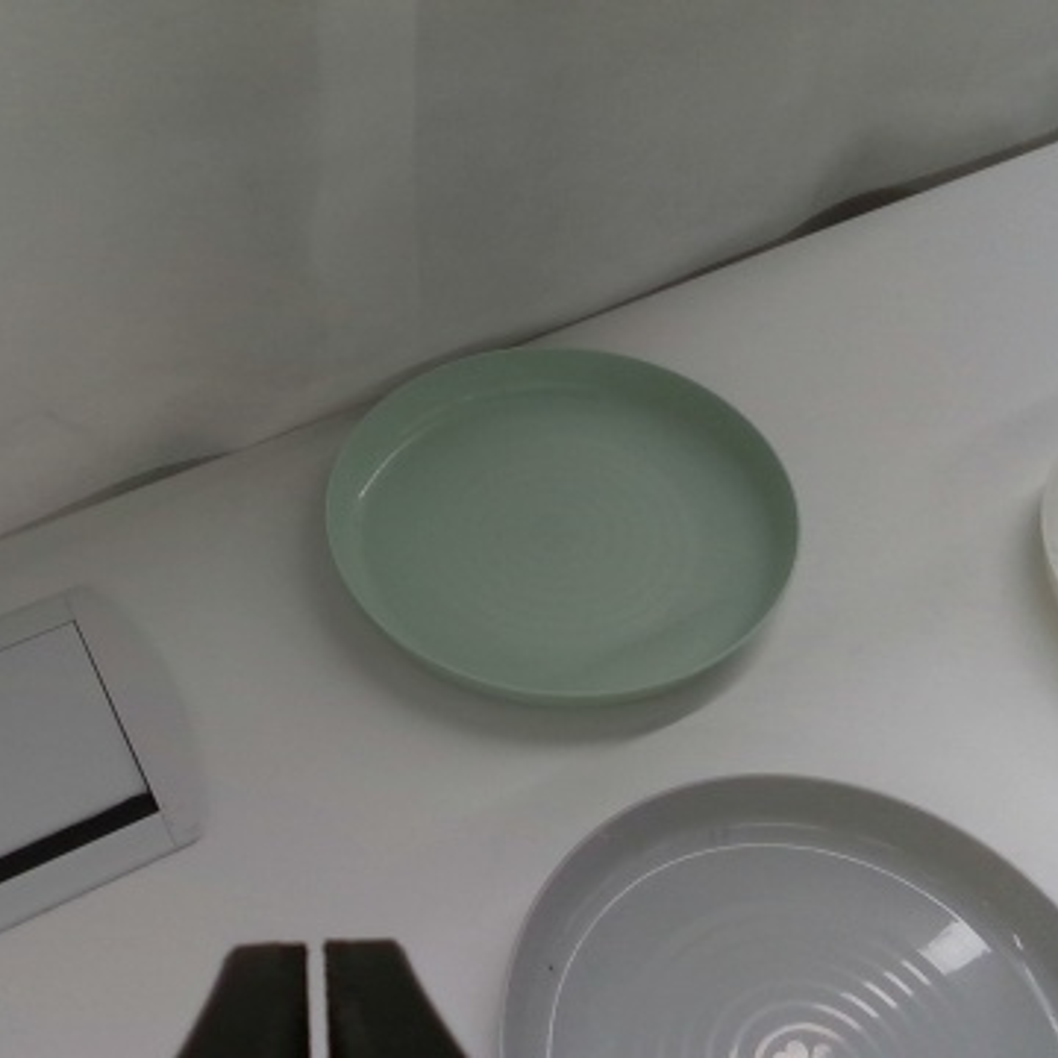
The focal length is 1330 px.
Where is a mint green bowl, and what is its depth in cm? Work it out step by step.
Location: (562, 530)
Edge pixels: (326, 513), (798, 540)
Size in pixels = sqrt((798 - 326)^2 + (540 - 513)^2) = 473 px
True size: about 19.0 cm
Distance from the camera = focal length * true size / size in pixels = 1330 * 19.0 / 473 = 53.4 cm
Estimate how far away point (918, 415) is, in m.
0.560
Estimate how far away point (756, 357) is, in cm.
59.1
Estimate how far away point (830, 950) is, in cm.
42.8
